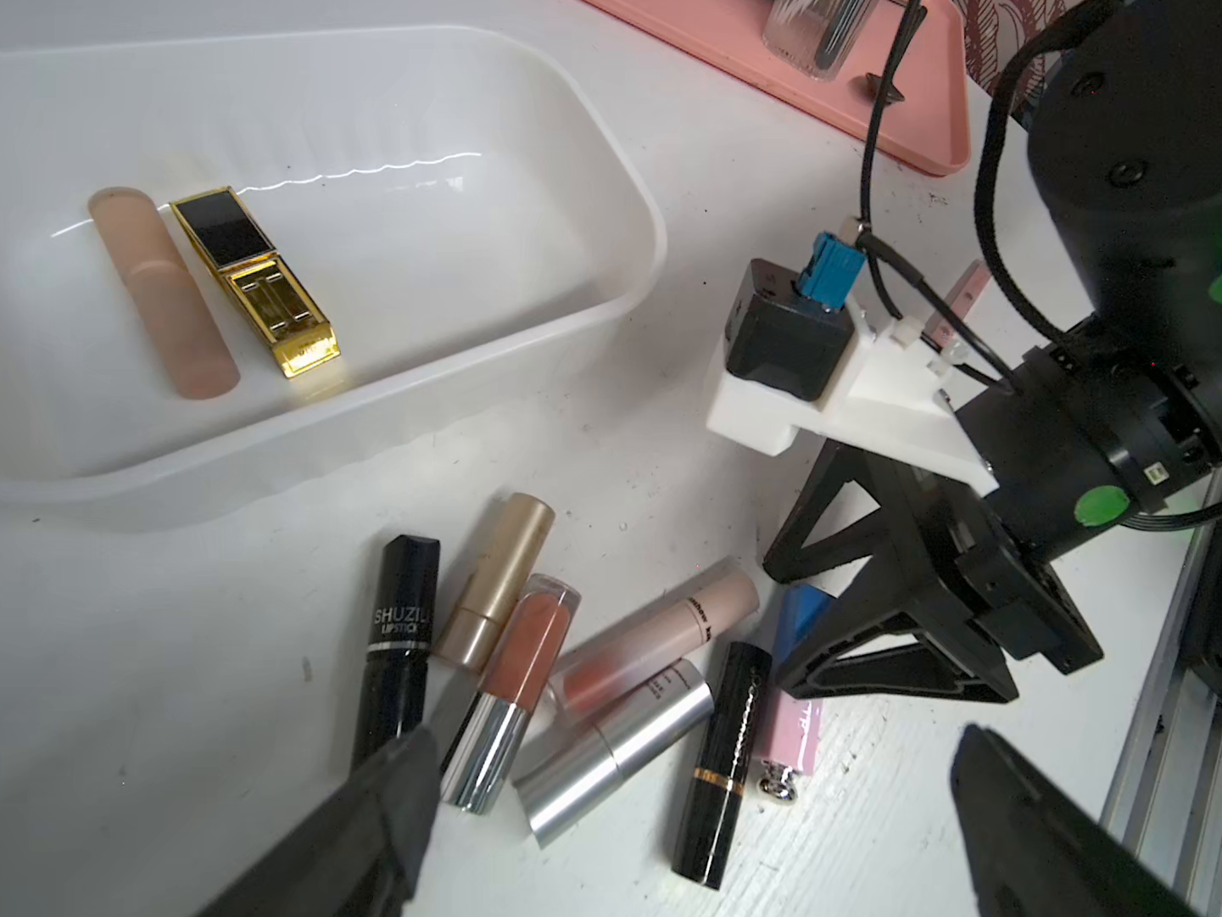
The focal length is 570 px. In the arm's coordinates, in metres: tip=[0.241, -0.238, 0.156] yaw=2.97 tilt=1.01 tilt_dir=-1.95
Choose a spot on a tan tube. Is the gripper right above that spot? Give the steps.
Tan tube: pixel (178, 321)
Spot straight below the gripper: (583, 764)
Error right in the image ≈ -0.168 m
Error up in the image ≈ 0.137 m
Image right, in the arm's axes = (cos(yaw), sin(yaw)) = (cos(2.97), sin(2.97)) = (-0.985, 0.171)
Image up, in the arm's axes = (-sin(yaw), cos(yaw)) = (-0.171, -0.985)
Move = error right * image right + error up * image up = -0.168 * (-0.985, 0.171) + 0.137 * (-0.171, -0.985) = (0.142, -0.164) m
Goal = tip + move = (0.241, -0.238) + (0.142, -0.164) = (0.383, -0.402) m
Distance to move = sqrt(0.142^2 + (-0.164)^2) = 0.217 m
Lined up (within 0.02 m)? 0.217 >= 0.02, so no
